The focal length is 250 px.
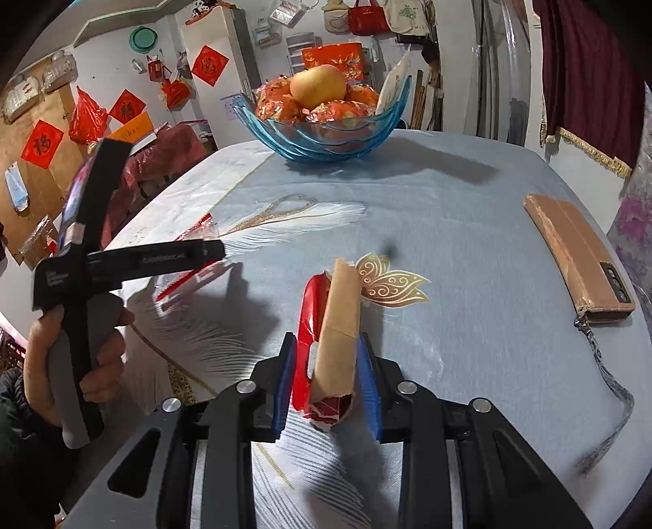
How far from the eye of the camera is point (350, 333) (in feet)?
0.39

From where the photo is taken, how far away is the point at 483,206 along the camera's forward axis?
215 mm

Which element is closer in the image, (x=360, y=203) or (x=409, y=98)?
(x=360, y=203)

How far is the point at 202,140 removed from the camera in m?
2.11

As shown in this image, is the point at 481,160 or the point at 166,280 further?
the point at 481,160

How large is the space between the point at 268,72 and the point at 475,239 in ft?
8.22

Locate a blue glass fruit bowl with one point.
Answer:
(322, 143)

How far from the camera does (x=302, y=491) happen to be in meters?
0.09

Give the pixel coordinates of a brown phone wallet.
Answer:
(579, 261)

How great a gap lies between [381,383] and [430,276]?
11.2 centimetres

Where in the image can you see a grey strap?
(611, 386)

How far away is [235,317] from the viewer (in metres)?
0.17

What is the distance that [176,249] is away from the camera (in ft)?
0.45

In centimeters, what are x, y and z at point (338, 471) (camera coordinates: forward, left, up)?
(9.5, -0.5, -9.5)

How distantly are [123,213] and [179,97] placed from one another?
70.80 inches

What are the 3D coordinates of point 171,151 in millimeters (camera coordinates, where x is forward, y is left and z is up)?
(1241, 1012, 811)

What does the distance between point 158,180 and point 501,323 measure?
1729 mm

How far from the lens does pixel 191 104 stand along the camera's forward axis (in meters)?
1.95

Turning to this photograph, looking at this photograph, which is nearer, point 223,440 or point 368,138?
point 223,440

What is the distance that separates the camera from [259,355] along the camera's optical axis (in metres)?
0.15
